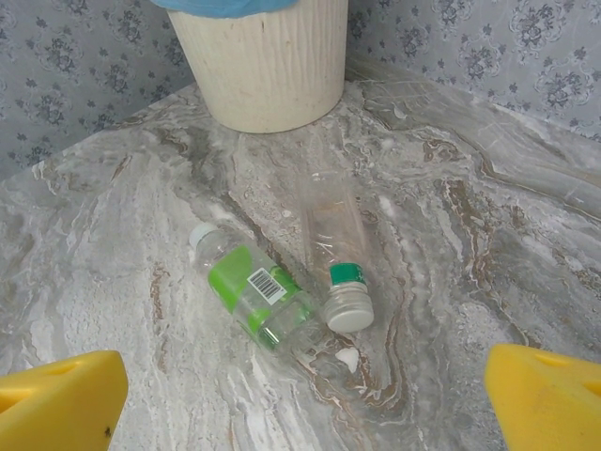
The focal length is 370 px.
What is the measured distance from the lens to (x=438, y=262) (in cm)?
36.4

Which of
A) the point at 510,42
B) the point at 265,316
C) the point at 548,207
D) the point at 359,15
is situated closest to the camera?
the point at 265,316

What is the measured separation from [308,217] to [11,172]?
0.513m

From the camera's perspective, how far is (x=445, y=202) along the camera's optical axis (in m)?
0.411

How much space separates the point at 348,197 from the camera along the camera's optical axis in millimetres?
429

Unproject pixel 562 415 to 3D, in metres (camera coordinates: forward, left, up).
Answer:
(0.067, -0.048, -0.035)

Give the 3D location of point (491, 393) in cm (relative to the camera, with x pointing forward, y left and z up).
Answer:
(9.2, -4.8, -4.2)

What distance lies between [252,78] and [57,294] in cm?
33.1

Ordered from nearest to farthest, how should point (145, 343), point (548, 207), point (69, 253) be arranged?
point (145, 343)
point (548, 207)
point (69, 253)

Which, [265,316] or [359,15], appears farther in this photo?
[359,15]

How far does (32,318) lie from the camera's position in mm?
373

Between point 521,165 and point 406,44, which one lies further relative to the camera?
point 406,44

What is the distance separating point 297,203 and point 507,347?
1.173 ft

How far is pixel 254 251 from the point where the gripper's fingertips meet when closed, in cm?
24.0

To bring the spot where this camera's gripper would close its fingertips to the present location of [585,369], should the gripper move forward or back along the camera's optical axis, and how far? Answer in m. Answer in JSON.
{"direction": "back", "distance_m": 0.020}

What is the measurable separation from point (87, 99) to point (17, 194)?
7.90 inches

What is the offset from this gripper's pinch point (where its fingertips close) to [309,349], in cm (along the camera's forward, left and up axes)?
(22.9, -0.6, -7.3)

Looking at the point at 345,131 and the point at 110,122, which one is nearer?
the point at 345,131

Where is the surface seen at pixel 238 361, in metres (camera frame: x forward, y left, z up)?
(0.323, 0.056, -0.119)

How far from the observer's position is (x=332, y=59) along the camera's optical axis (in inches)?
19.00

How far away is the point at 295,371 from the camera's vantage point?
0.312 meters

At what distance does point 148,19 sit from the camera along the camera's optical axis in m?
0.606

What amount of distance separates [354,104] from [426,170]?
171mm

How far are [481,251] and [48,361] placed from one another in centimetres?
43.2

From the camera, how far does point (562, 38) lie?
0.433 m

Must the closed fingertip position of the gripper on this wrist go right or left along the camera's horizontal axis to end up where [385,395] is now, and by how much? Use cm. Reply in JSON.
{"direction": "right", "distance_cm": 6.6}

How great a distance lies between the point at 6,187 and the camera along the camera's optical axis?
1.690 ft
